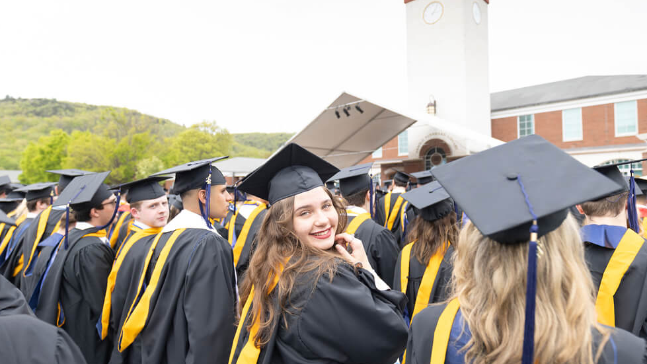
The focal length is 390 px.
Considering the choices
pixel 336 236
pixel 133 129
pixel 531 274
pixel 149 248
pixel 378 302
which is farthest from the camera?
pixel 133 129

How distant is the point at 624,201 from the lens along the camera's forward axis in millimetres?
2386

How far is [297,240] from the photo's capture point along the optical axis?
2.08 m

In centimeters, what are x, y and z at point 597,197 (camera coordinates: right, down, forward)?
(74, 4, 104)

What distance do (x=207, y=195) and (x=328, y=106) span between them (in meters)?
11.5

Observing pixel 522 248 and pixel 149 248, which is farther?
pixel 149 248

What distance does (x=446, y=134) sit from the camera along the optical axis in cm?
2168

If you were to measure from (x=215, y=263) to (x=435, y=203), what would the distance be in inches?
66.1

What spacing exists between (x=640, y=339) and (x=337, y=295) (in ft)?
3.45

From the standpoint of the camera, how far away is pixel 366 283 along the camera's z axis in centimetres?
190

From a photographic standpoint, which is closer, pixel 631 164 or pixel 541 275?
pixel 541 275

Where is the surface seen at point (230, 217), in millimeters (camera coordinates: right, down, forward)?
(-1616, 610, 6853)

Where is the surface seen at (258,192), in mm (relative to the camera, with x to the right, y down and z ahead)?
(-419, 67, 2506)

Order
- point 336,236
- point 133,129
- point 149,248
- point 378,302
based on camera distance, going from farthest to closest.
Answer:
point 133,129 → point 149,248 → point 336,236 → point 378,302

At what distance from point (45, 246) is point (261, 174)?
2.46 meters

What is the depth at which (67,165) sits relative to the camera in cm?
3736

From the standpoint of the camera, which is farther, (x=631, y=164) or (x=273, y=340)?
(x=631, y=164)

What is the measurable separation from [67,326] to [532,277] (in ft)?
11.6

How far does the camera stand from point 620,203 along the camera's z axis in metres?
2.38

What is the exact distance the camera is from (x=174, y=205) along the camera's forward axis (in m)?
5.54

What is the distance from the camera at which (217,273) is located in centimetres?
249

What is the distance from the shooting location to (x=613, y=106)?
22467 mm

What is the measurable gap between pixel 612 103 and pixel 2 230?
2785 cm
